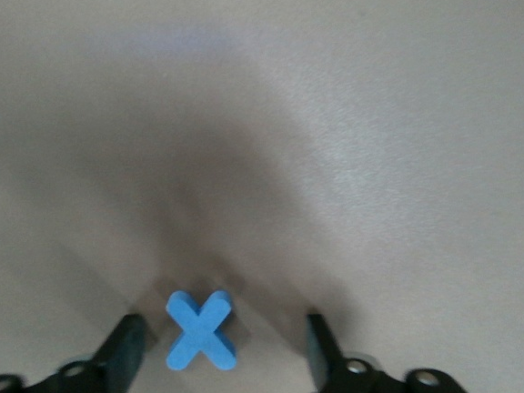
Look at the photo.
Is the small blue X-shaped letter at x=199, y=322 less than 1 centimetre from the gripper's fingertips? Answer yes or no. No
